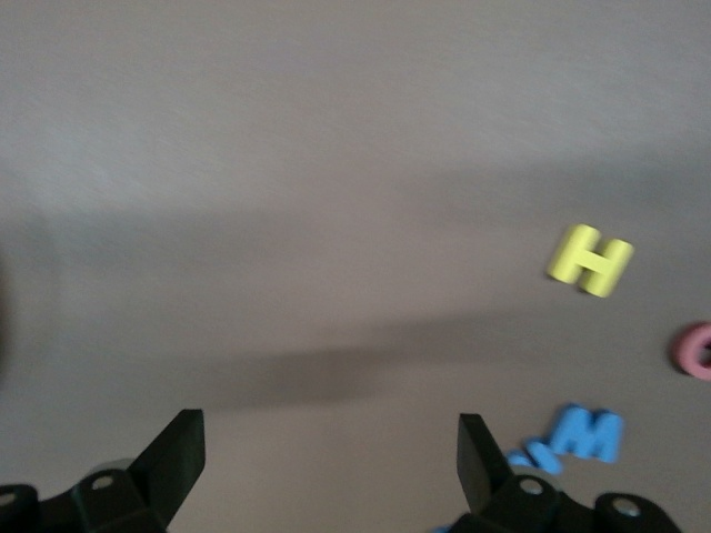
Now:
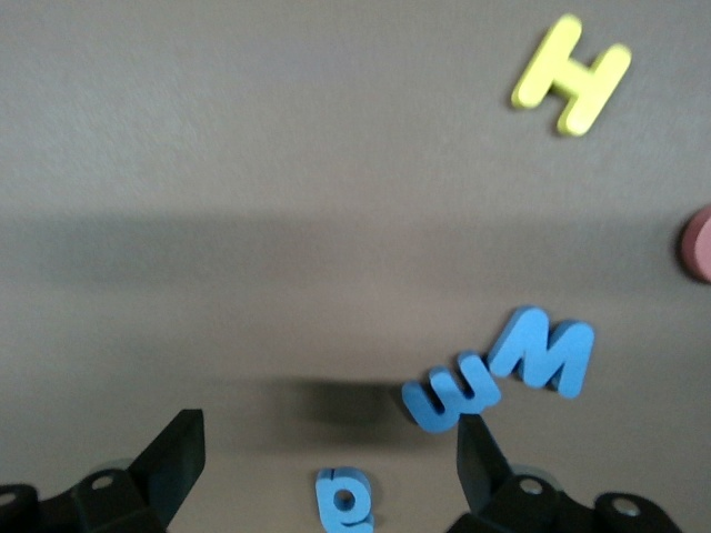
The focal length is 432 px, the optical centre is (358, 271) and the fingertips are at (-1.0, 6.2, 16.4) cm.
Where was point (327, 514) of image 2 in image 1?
out of view
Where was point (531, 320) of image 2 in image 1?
[576, 415]
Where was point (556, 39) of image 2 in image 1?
[579, 242]
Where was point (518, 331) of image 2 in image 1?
[567, 422]
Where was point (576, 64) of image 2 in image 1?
[593, 252]
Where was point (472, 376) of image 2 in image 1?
[538, 455]
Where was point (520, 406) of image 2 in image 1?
[576, 473]
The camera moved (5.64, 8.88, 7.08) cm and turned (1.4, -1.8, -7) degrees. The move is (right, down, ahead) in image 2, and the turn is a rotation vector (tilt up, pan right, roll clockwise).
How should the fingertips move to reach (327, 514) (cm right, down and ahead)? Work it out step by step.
Same point in image 1: out of view, so can't triangulate
Depth by eye ≈ 19.0 cm
Right of the camera = (x − centre x) × depth / focal length = (327 − 358) × 19.0 / 432 = -1.4 cm
Down from the camera = (y − centre y) × depth / focal length = (514 − 271) × 19.0 / 432 = 10.7 cm
From the fingertips = (right, down, depth) − fingertips = (-1.4, 10.7, 19.0) − (-1.0, 6.2, 16.4) = (-0.4, 4.5, 2.6) cm
Would the fingertips close on that exact spot? no
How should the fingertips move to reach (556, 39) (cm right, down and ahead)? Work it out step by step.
Same point in image 1: (579, 242)
Lens distortion: small
With the camera's turn undone = (579, 242) rotated by (-1.4, 1.8, 7) degrees = (598, 281)
Shift in y = 281 − 39 = 242 px
Pixels from centre = 281 − 271 = 10 px
Depth = (focal length × move down − pixels from centre × move ahead) / shift = (432 × 8.88 − 10 × 7.08) / 242 = (3836.16 − 70.8) / 242 = 3765.36 / 242 = 15.6 cm
Right of the camera = (x − centre x) × depth / focal length = (556 − 358) × 15.6 / 432 = 7.1 cm
Down from the camera = (y − centre y) × depth / focal length = (39 − 271) × 15.6 / 432 = -8.4 cm
From the fingertips = (right, down, depth) − fingertips = (7.1, -8.4, 15.6) − (-1.0, 6.2, 16.4) = (8.1, -14.6, -0.8) cm
Would the fingertips close on that exact spot? no
